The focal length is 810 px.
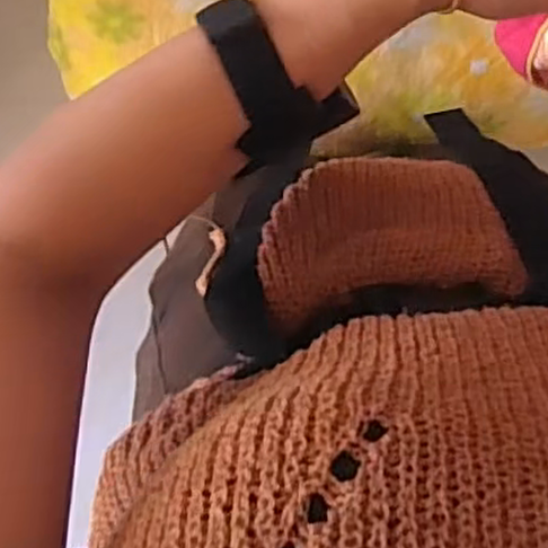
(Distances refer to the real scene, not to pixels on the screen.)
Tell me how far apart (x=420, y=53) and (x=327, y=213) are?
55.2 cm

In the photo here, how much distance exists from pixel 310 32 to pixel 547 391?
15.2 centimetres

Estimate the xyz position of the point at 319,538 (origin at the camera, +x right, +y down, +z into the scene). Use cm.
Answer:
(1.1, 5.9, 19.7)

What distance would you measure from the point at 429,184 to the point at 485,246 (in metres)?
0.060

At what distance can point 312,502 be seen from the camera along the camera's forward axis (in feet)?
0.664

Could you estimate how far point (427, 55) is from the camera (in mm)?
865

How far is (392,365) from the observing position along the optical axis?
0.828 ft

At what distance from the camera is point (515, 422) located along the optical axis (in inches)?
9.04

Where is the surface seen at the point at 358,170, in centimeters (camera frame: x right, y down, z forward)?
(4.3, -5.3, 40.6)

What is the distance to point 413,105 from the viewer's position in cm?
88.9

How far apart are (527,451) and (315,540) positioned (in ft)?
0.208

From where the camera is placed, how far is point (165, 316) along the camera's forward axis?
1.504 feet

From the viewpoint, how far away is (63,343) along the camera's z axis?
29.5cm

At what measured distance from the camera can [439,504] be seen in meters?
0.202

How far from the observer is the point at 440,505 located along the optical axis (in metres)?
0.202

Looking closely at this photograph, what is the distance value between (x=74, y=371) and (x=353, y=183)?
16.2 cm

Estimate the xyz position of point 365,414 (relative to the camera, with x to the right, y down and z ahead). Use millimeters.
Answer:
(24, 36, 219)
